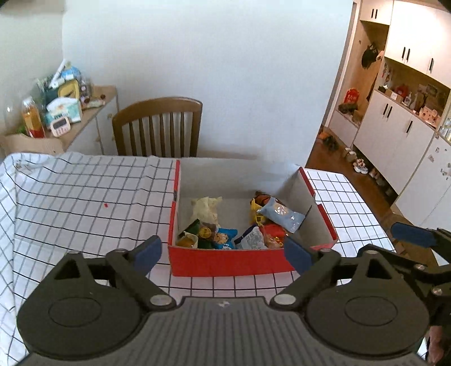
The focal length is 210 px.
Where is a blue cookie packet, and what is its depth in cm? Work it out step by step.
Pixel: (289, 219)
Edge pixels: (265, 205), (300, 225)
Span in pixels = sqrt((300 - 265)^2 + (225 - 205)^2) = 40 px
True span ≈ 7.9 cm
Distance from the camera = focal length * true span / span in pixels = 210 * 7.9 / 40 = 41.5 cm
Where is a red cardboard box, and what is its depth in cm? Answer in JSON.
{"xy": [232, 179], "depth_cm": 47.8}
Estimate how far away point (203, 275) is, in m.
0.350
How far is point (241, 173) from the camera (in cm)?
46.9
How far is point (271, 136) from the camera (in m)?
1.322
